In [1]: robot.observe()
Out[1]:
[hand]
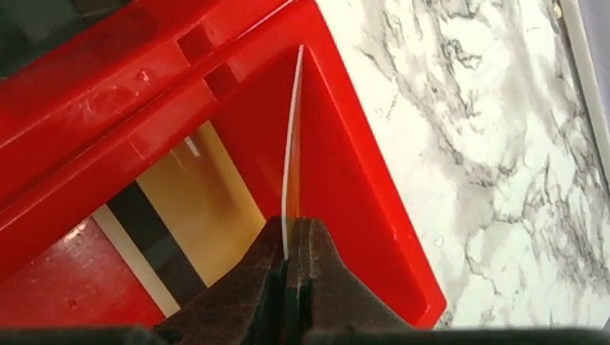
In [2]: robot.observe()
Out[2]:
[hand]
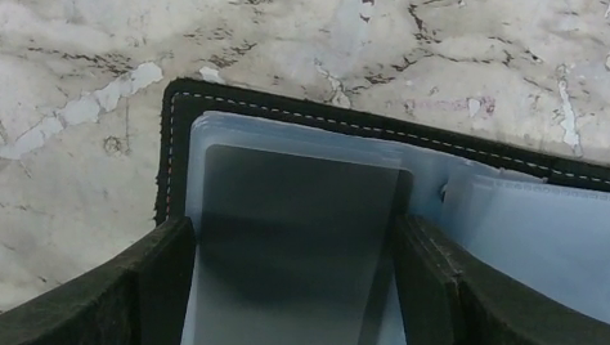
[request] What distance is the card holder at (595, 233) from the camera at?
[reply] The picture puts the card holder at (595, 233) at a depth of 5.1 in.
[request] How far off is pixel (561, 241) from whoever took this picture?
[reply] From the lens, pixel (561, 241) is about 5.2 in away.
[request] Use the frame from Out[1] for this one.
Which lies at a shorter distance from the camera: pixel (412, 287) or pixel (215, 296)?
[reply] Measured from the camera, the closer of pixel (412, 287) and pixel (215, 296) is pixel (215, 296).
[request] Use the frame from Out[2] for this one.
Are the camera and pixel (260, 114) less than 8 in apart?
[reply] Yes.
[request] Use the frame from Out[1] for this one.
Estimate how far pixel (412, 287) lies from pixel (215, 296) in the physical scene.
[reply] The distance from pixel (215, 296) to pixel (412, 287) is 4.3 in.
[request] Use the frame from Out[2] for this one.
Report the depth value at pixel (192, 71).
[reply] The depth of pixel (192, 71) is 5.9 in.
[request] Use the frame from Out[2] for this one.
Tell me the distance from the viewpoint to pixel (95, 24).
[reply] Pixel (95, 24) sits 5.9 in from the camera.
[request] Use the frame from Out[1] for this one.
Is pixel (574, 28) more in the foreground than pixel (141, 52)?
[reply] No.
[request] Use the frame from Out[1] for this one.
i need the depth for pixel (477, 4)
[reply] From where the picture was taken, pixel (477, 4) is about 12.1 in away.
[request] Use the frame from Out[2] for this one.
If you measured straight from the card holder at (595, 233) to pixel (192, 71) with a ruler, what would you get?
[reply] The actual distance between the card holder at (595, 233) and pixel (192, 71) is close to 4.3 in.
